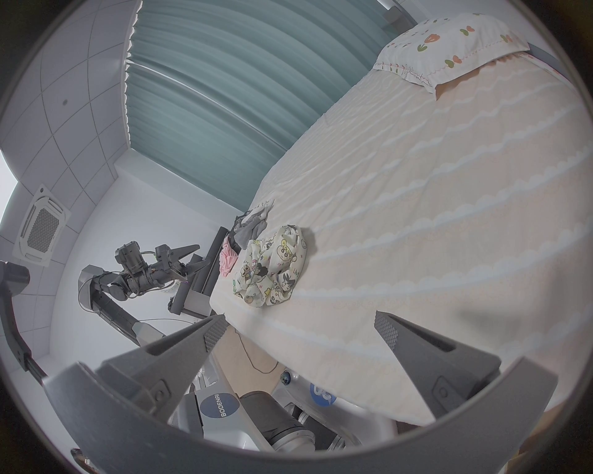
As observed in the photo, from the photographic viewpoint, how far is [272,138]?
1.575 m

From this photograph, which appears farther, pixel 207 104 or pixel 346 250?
pixel 207 104

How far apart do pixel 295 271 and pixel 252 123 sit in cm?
176.6

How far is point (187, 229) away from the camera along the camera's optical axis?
237.0 centimetres

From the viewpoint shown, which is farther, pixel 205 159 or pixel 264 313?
pixel 205 159

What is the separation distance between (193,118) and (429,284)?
2.374 meters

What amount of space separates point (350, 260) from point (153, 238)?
2964mm

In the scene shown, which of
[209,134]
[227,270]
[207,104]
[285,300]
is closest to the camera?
[285,300]

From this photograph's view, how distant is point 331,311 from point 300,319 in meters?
0.077

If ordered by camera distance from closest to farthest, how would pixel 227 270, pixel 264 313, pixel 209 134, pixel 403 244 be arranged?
pixel 403 244 < pixel 264 313 < pixel 227 270 < pixel 209 134

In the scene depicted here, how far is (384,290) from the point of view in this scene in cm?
18.4

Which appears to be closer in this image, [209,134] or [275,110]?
[275,110]

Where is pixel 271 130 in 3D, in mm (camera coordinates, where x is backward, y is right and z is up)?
(-1505, -258, 1140)

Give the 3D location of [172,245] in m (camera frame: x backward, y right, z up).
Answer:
(-2.180, -1.988, -0.123)

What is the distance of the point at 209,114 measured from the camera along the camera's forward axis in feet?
4.513

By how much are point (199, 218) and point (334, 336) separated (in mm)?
2905

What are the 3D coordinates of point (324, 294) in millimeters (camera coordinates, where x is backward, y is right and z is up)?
(-268, 49, -99)

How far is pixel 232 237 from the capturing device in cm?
99.7

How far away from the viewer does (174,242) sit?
7.287 feet

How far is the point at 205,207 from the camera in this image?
2573mm

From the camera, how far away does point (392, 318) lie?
0.075 meters

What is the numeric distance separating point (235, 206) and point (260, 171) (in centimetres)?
109.4

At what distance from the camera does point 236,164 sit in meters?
1.958
